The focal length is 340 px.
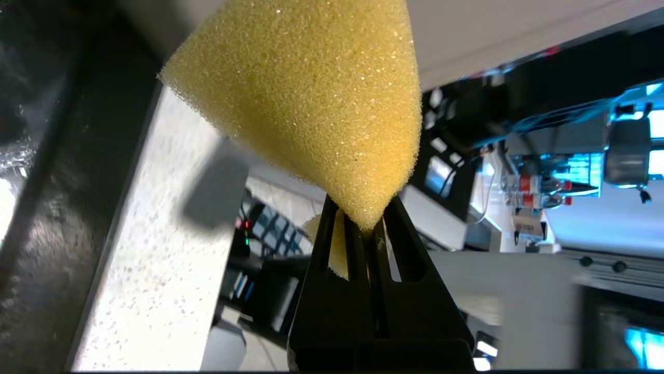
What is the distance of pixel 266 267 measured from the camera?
31.69 inches

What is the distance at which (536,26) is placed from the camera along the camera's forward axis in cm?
25.9

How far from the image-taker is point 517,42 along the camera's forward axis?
0.274 metres

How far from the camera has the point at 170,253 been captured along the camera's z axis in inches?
11.03

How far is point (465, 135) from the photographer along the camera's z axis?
53.1cm

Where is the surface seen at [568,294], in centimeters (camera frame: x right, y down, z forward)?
(17.2, 7.4, 24.2)

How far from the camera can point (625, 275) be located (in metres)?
3.448

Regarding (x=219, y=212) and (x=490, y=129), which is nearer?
(x=219, y=212)

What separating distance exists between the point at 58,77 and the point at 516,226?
1436 mm

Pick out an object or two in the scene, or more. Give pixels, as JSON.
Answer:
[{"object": "sponge", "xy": [321, 104]}]

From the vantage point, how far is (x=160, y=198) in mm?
273

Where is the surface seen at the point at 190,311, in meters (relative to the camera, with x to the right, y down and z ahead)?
(-0.123, 0.105, 0.293)

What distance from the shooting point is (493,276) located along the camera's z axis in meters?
0.294

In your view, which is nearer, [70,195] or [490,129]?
[70,195]

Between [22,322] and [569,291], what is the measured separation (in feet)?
1.710

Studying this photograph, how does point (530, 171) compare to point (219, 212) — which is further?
point (530, 171)

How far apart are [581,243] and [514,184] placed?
311.1cm

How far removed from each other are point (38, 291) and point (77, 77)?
9.56 inches
